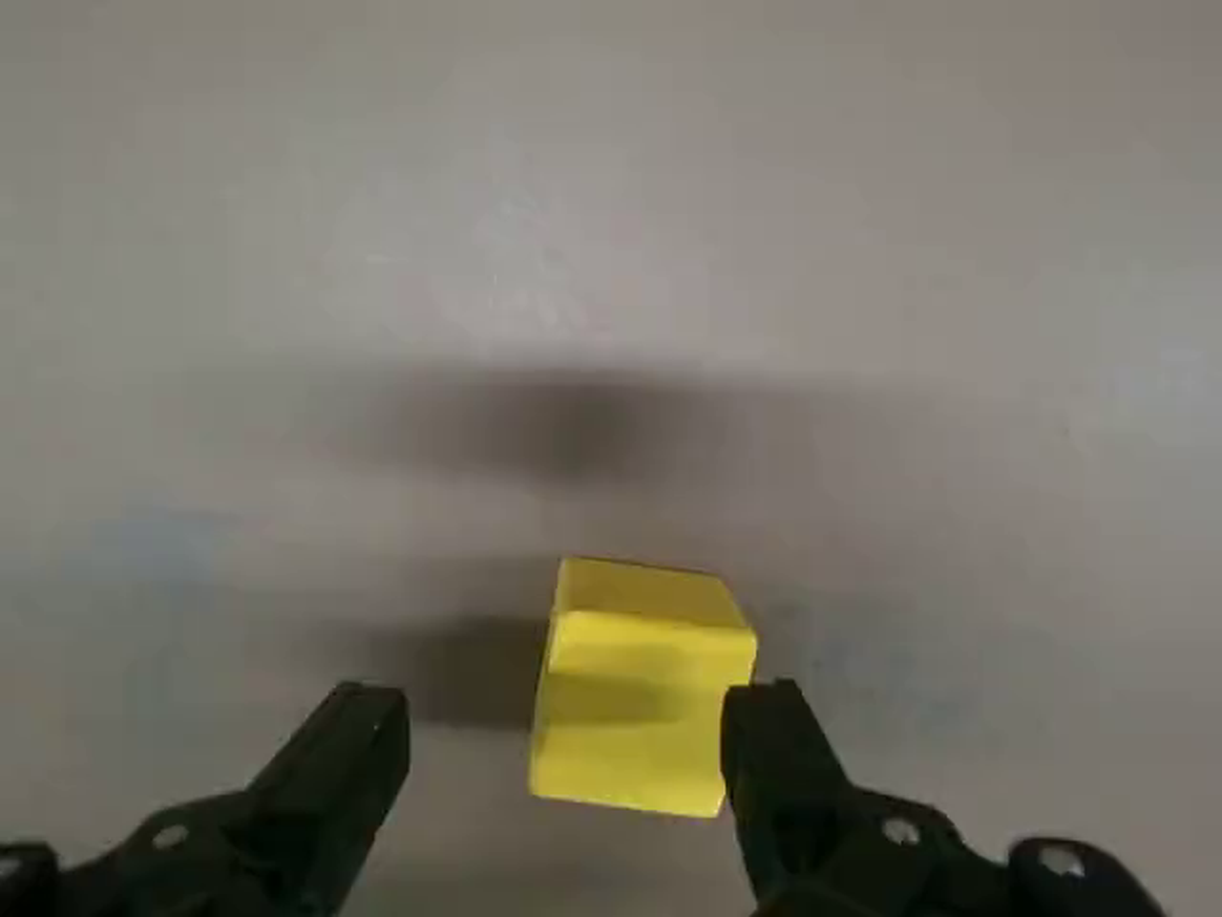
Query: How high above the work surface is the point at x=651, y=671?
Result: approximately 0.047m
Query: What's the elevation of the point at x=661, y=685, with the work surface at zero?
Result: approximately 0.047m
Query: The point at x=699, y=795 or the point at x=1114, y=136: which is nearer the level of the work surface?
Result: the point at x=1114, y=136
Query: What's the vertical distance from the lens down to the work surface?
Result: approximately 0.212m
